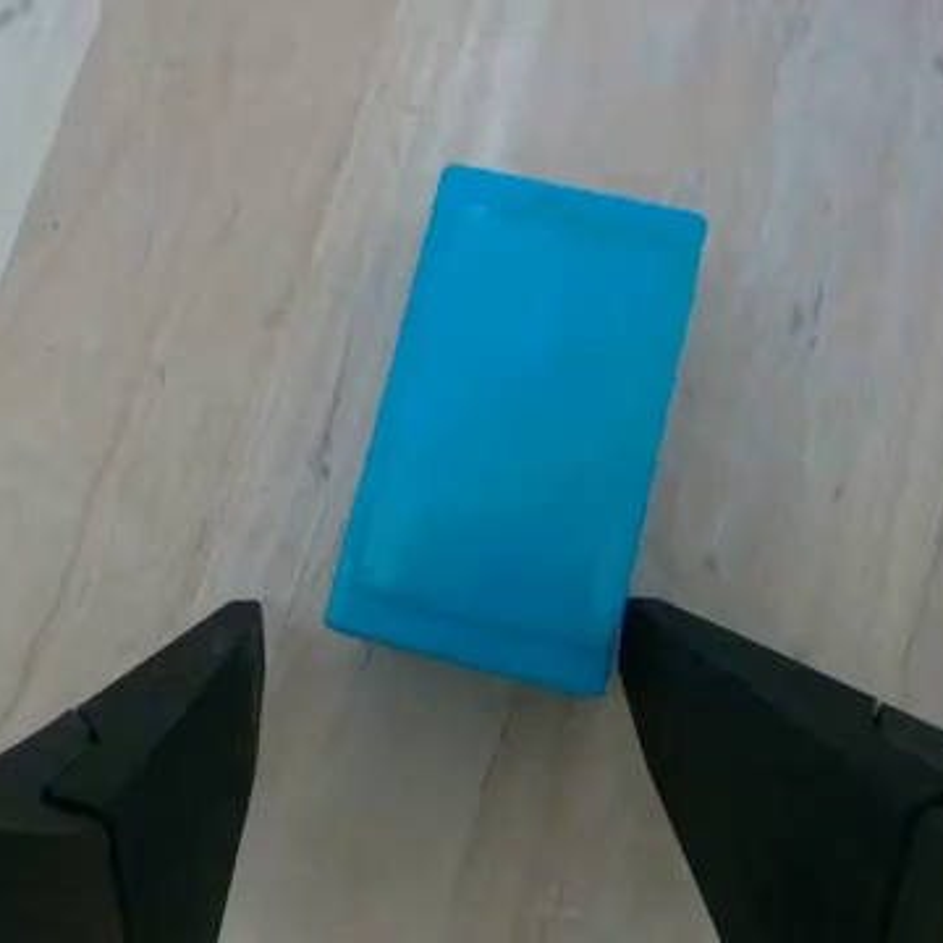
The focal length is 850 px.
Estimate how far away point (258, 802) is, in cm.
12.0
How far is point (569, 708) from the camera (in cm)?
11.7
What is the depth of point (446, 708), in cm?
11.9
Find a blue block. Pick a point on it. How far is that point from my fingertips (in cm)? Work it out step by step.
Where the fingertips would meet: pixel (439, 629), depth ≈ 11.0 cm
Blue block: pixel (491, 546), depth ≈ 10.3 cm
Forward = object depth - fingertip depth = 10.3 - 11.0 = -0.7 cm
Right of the fingertips ≈ 0.6 cm
Down from the fingertips ≈ -1.1 cm
Straight-line distance = sqrt(forward^2 + right^2 + down^2) = sqrt((-0.7)^2 + 0.6^2 + (-1.1)^2) = 1.4 cm
